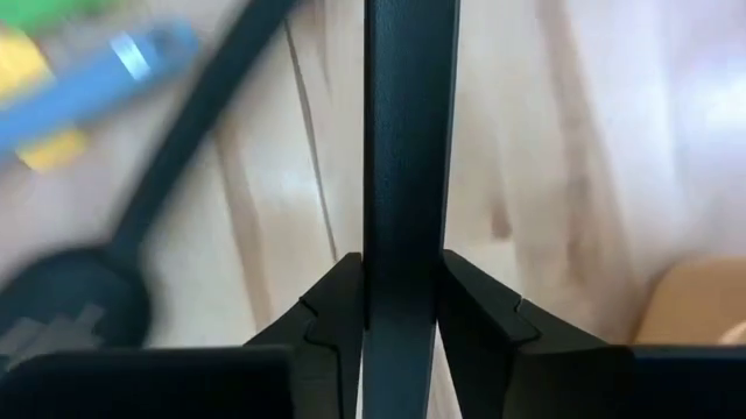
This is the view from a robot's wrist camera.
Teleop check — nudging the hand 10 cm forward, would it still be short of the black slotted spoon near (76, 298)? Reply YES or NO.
NO
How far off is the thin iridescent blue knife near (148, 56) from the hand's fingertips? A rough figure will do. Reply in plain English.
From the fingertips, the distance to the thin iridescent blue knife near (148, 56) comes to 15 cm.
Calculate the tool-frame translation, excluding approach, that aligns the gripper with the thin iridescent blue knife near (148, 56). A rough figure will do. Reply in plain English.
The sideways and vertical offset from the gripper's axis to the thin iridescent blue knife near (148, 56) is 11 cm left and 6 cm up.
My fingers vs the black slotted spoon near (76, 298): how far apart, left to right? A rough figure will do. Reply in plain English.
Seen from the wrist camera, the black slotted spoon near (76, 298) is offset from the fingertips by 15 cm left.
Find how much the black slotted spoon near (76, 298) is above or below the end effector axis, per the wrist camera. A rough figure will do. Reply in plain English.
In the eye-in-hand camera, the up/down gap between the gripper's aim and the black slotted spoon near (76, 298) is 5 cm down.
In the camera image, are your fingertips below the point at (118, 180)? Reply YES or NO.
YES.
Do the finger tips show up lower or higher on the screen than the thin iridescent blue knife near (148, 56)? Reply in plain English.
The finger tips are lower in the image.
